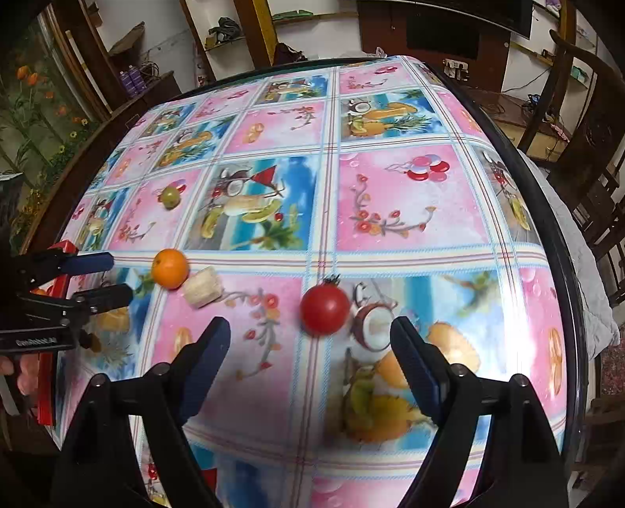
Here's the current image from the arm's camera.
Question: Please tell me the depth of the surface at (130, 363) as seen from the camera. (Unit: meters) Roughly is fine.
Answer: Approximately 0.16 m.

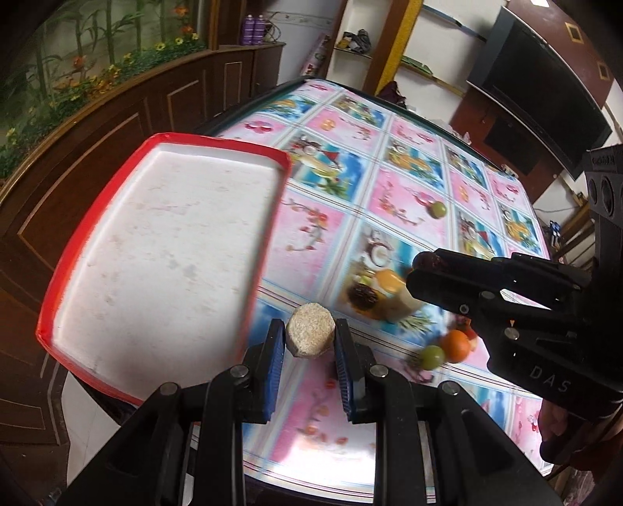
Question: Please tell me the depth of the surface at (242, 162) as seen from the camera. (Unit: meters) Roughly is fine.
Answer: Approximately 0.29 m.

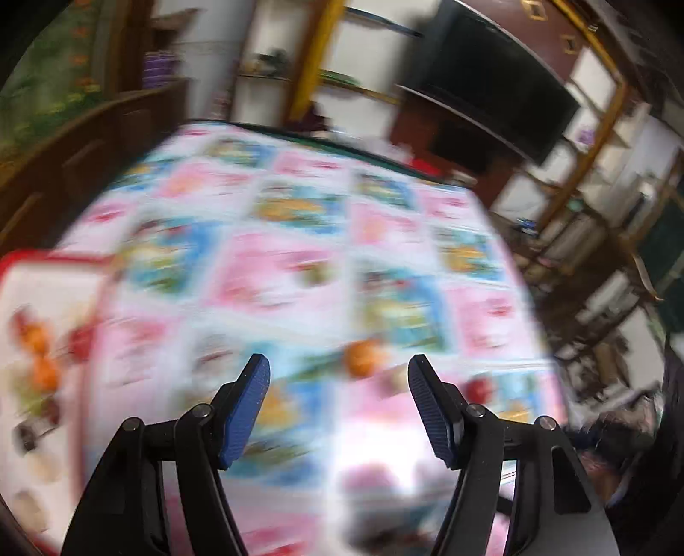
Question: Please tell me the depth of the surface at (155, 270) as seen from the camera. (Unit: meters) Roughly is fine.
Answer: Approximately 0.23 m.

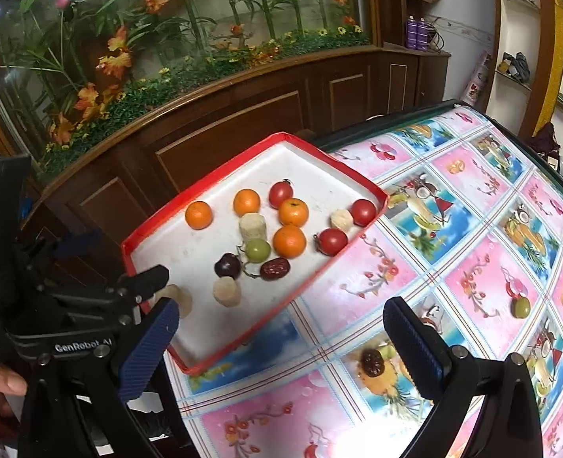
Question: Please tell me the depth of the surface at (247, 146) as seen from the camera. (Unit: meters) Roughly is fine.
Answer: Approximately 1.07 m.

